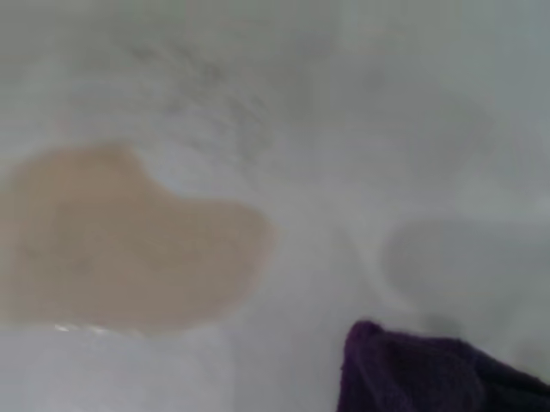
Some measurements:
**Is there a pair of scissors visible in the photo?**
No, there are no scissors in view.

**How far off is pixel (108, 111) from whoever took this picture? (in centimeters) Digits only.**
22.7

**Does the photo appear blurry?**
Yes, it does.

**How far away does pixel (316, 197) sit from the point where this was shot? (in centimeters) Digits only.**
22.4

**Which is the more faraway one, pixel (535, 45) or the stain at (121, 241)?**
pixel (535, 45)

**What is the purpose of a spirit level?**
A spirit level is used to check whether a surface is perfectly horizontal or vertical.

**Tell me the distance from the viewpoint to pixel (42, 70). (in centimeters) Digits only.**
22.8

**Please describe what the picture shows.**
The picture shows a blurry, pale greyish surface with a tan, spill-like patch on the left, faint dark smudges near the top, and a dark purple, cloth-like item at the lower right.

